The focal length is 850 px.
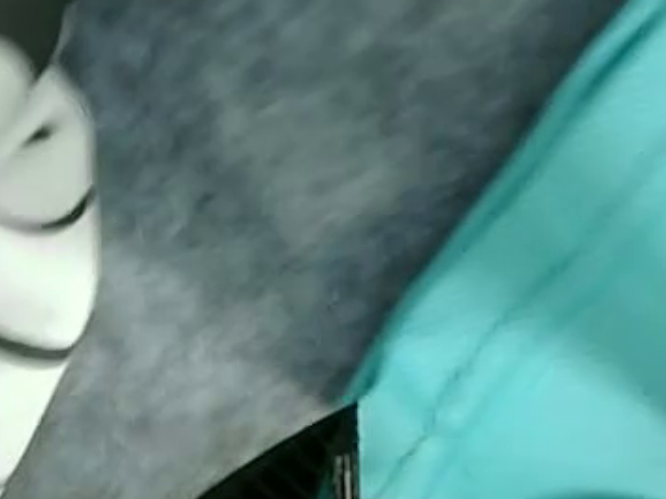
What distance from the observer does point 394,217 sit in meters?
0.125

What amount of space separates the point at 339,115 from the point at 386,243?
0.80 inches

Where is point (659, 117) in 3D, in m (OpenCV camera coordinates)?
(0.046, -0.018, 0.119)

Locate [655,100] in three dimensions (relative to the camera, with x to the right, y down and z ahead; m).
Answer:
(0.045, -0.021, 0.118)

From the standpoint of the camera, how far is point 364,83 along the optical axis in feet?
0.386

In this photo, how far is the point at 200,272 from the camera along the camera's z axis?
0.131 m

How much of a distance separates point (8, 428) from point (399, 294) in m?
0.060

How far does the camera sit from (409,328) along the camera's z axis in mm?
131

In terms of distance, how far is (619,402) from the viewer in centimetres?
13.6

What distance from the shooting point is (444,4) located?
115 millimetres

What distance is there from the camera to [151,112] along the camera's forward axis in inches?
4.84

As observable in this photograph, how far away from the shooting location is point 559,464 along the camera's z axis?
0.461 feet

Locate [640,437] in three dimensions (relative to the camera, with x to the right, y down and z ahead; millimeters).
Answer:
(51, 31, 138)

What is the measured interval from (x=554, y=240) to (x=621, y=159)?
0.015 m

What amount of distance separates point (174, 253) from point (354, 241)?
0.087 feet

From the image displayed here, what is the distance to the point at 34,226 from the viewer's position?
0.118 metres

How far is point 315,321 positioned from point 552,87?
0.049m
